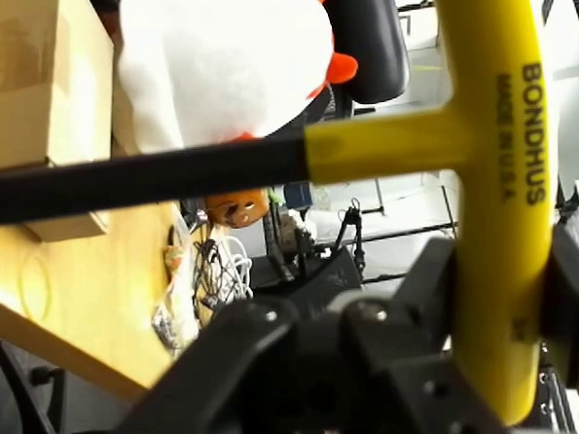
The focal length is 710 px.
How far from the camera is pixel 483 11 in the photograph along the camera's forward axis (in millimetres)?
108

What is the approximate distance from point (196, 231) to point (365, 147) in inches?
32.78

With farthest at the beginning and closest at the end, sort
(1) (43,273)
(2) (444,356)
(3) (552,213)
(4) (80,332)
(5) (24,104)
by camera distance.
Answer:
1. (4) (80,332)
2. (1) (43,273)
3. (5) (24,104)
4. (3) (552,213)
5. (2) (444,356)

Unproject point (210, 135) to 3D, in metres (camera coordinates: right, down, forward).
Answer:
(-0.067, -0.070, 0.622)

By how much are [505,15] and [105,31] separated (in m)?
0.47

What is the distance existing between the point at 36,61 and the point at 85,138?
0.182 feet

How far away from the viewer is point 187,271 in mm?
817

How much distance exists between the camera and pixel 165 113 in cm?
59.5

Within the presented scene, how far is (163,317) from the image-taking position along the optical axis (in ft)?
2.40

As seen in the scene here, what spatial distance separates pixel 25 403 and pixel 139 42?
1739 millimetres

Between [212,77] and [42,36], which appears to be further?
[212,77]

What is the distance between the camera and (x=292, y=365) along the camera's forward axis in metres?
0.12

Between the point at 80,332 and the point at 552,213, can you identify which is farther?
the point at 80,332

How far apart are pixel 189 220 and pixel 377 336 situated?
80.9 centimetres

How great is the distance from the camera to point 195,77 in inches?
23.44

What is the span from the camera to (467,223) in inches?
5.00

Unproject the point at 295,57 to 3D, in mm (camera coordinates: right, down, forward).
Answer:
(6, -139, 622)

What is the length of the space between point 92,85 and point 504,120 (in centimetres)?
41.9

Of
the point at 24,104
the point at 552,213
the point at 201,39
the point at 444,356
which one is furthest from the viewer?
the point at 201,39

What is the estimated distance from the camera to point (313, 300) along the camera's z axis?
8.217 ft

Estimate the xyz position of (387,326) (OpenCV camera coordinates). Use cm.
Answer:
(1.7, 1.8, 12.0)

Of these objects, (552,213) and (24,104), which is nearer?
(552,213)

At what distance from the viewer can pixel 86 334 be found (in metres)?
0.54
